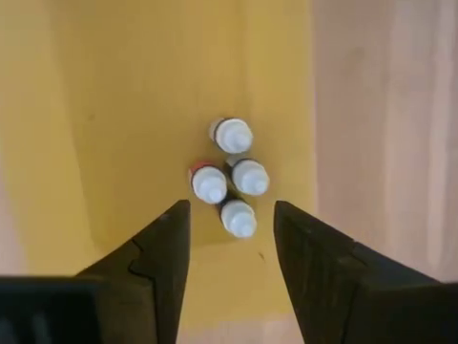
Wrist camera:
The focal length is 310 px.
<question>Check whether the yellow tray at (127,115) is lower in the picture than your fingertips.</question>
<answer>no</answer>
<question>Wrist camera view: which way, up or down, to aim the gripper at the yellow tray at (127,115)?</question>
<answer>up</answer>
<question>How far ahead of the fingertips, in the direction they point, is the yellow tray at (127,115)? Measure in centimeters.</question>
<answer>8.8 cm</answer>
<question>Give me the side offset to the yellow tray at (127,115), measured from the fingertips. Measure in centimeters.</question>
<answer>5.6 cm left</answer>
